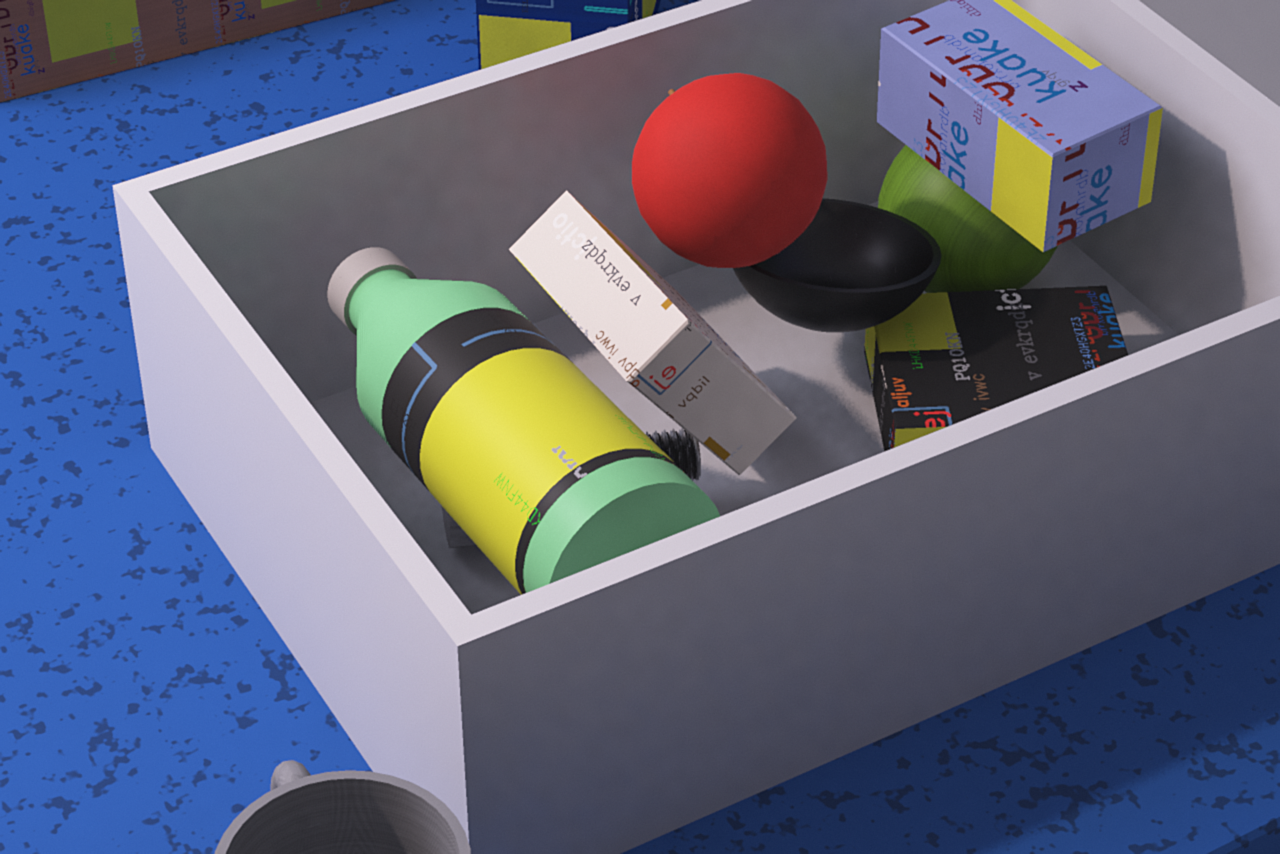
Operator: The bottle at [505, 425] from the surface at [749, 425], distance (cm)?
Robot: around 12.6 centimetres
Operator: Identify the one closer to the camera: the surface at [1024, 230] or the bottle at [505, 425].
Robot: the bottle at [505, 425]
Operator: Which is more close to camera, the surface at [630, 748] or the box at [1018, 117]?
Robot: the surface at [630, 748]
